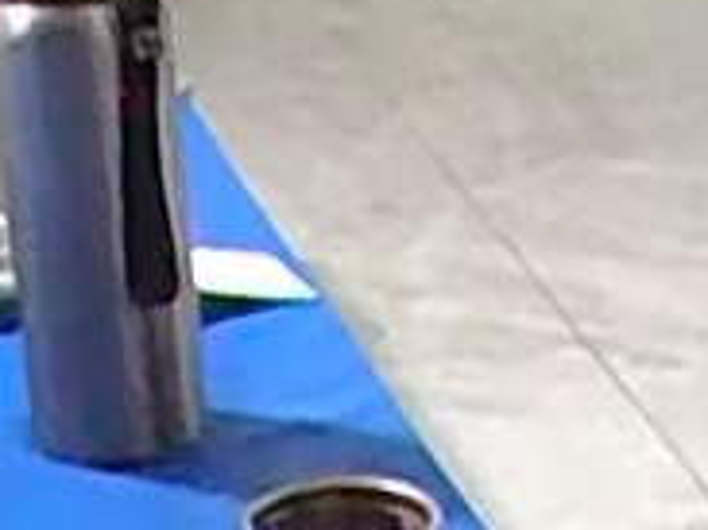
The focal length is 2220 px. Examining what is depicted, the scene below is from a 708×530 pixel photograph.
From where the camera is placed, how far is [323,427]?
0.905 meters

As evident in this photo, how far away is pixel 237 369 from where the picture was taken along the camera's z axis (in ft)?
3.207

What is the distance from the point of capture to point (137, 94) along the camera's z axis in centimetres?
86.3

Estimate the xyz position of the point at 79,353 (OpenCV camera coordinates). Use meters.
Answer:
(-0.122, 0.039, 0.980)

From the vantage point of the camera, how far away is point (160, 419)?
0.984 m

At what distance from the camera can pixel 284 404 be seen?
93.2cm

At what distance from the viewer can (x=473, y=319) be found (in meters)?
2.907

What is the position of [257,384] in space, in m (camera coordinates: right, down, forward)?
(-0.042, 0.052, 0.960)

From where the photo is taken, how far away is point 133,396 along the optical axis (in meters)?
0.971

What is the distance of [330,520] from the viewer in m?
0.707

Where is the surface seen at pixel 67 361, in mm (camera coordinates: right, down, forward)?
(-127, 43, 976)

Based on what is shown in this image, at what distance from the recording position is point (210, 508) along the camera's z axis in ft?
2.734
